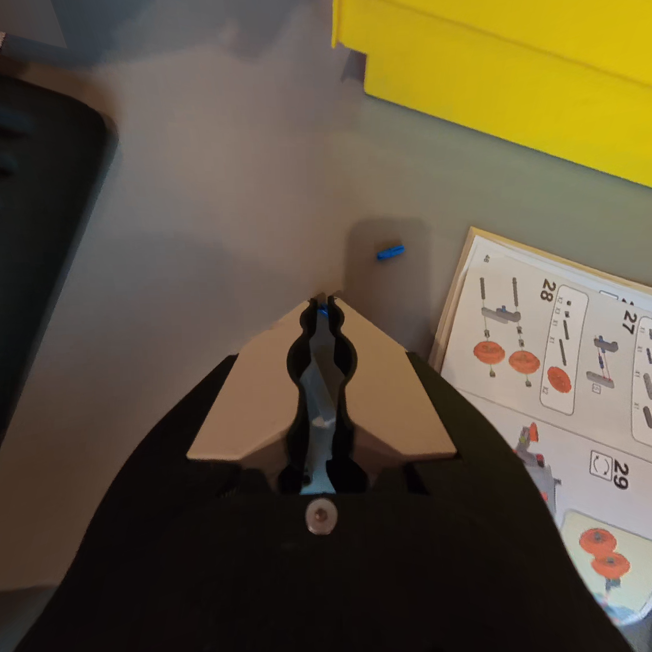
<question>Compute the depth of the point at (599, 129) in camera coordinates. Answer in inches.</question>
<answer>About 5.4 inches</answer>
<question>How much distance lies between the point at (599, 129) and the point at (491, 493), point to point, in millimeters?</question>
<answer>About 185 millimeters</answer>
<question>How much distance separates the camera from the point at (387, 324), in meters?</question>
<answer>About 0.157 meters</answer>
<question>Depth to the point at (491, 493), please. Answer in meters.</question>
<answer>About 0.057 meters</answer>
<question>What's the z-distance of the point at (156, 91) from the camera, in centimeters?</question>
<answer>About 16.0 centimeters</answer>
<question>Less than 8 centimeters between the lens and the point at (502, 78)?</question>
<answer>No</answer>
